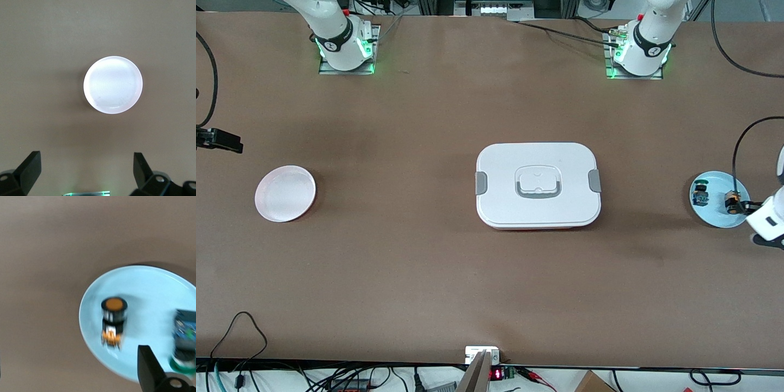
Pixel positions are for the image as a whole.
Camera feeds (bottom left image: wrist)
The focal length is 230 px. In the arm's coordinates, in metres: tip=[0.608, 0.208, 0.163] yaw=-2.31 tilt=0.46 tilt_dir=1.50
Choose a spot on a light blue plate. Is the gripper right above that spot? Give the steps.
Light blue plate: pixel (149, 290)
Going straight down, the gripper lands at: (121, 269)
Offset right in the image ≈ 0.036 m
Offset up in the image ≈ -0.031 m
Image right, in the arm's axes = (cos(yaw), sin(yaw)) = (cos(-2.31), sin(-2.31)) = (-0.674, -0.739)
Image up, in the arm's axes = (-sin(yaw), cos(yaw)) = (0.739, -0.674)
Move = offset right × image right + offset up × image up = 0.036 × (-0.674, -0.739) + (-0.031) × (0.739, -0.674) = (-0.047, -0.006) m
Target = tip + move = (0.608, 0.208) + (-0.047, -0.006) = (0.561, 0.202) m
Length of the move = √((-0.047)² + (-0.006)²) = 0.047 m
Lined up (within 0.02 m)? 0.047 ≥ 0.02, so no
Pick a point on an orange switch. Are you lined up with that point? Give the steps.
Orange switch: pixel (113, 320)
Going straight down, the gripper lands at: (121, 269)
Offset right in the image ≈ -0.001 m
Offset up in the image ≈ -0.061 m
Image right, in the arm's axes = (cos(yaw), sin(yaw)) = (cos(-2.31), sin(-2.31)) = (-0.674, -0.739)
Image up, in the arm's axes = (-sin(yaw), cos(yaw)) = (0.739, -0.674)
Move = offset right × image right + offset up × image up = -0.001 × (-0.674, -0.739) + (-0.061) × (0.739, -0.674) = (-0.044, 0.042) m
Target = tip + move = (0.608, 0.208) + (-0.044, 0.042) = (0.564, 0.250) m
Length of the move = √((-0.044)² + 0.042²) = 0.061 m
Lined up (within 0.02 m)? 0.061 ≥ 0.02, so no
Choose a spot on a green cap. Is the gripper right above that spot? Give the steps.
Green cap: pixel (184, 368)
Going straight down, the gripper lands at: (121, 269)
Offset right in the image ≈ 0.091 m
Offset up in the image ≈ -0.117 m
Image right, in the arm's axes = (cos(yaw), sin(yaw)) = (cos(-2.31), sin(-2.31)) = (-0.674, -0.739)
Image up, in the arm's axes = (-sin(yaw), cos(yaw)) = (0.739, -0.674)
Move = offset right × image right + offset up × image up = 0.091 × (-0.674, -0.739) + (-0.117) × (0.739, -0.674) = (-0.148, 0.012) m
Target = tip + move = (0.608, 0.208) + (-0.148, 0.012) = (0.460, 0.220) m
Length of the move = √((-0.148)² + 0.012²) = 0.148 m
Lined up (within 0.02 m)? 0.148 ≥ 0.02, so no
